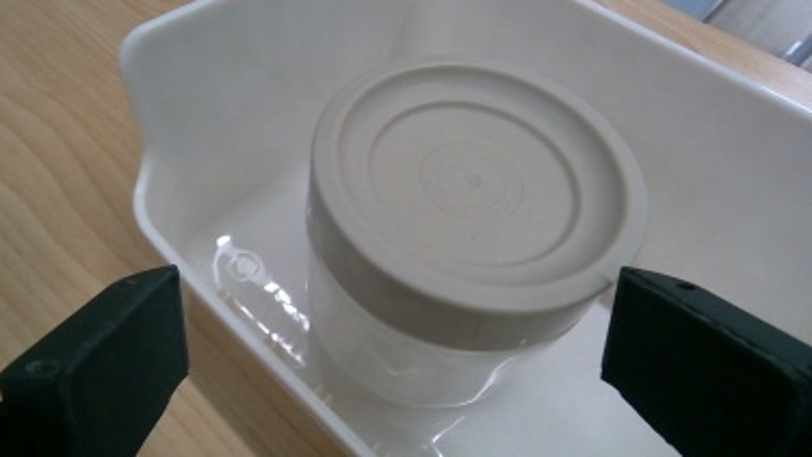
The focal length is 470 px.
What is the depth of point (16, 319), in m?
0.18
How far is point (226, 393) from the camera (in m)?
0.17
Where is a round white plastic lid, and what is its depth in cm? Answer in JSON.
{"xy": [479, 183], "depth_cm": 11.7}
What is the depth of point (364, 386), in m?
0.17
